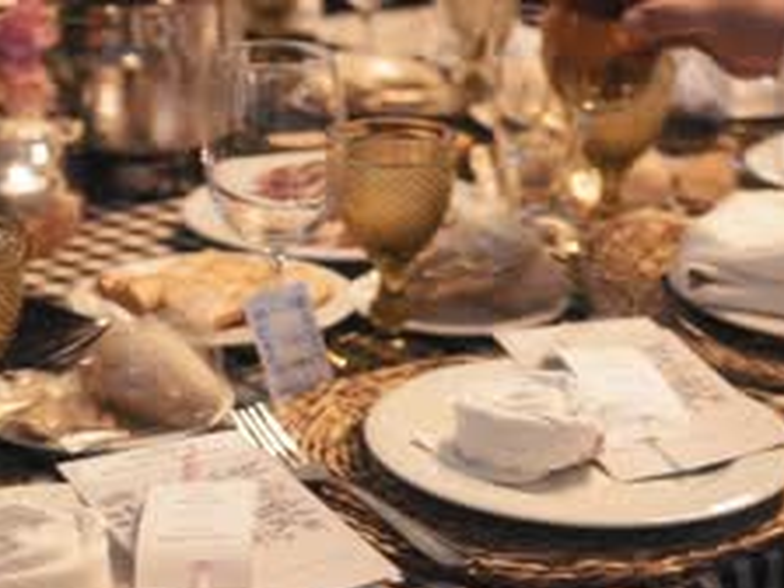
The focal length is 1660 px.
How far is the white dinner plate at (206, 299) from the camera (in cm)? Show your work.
Opposite edges: (88, 290), (353, 307)
Real size ≈ 22.1 cm
Size in pixels = √((353 − 88)² + (307 − 290)²) = 266 px
Depth = focal length × real size / size in pixels = 1660 × 22.1 / 266 = 137.9 cm
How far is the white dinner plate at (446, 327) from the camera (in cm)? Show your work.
Opposite edges: (350, 290), (560, 316)
Real size ≈ 17.6 cm
Size in pixels = √((560 − 350)² + (316 − 290)²) = 212 px
Depth = focal length × real size / size in pixels = 1660 × 17.6 / 212 = 137.8 cm
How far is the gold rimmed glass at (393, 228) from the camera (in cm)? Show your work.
Opposite edges: (393, 117), (393, 330)
Real size ≈ 16.6 cm
Size in pixels = 330 − 117 = 213 px
Depth = focal length × real size / size in pixels = 1660 × 16.6 / 213 = 129.4 cm
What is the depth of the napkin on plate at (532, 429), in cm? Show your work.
Opposite edges: (444, 442), (600, 442)
Real size ≈ 10.0 cm
Size in pixels = 600 − 444 = 156 px
Depth = focal length × real size / size in pixels = 1660 × 10.0 / 156 = 106.4 cm
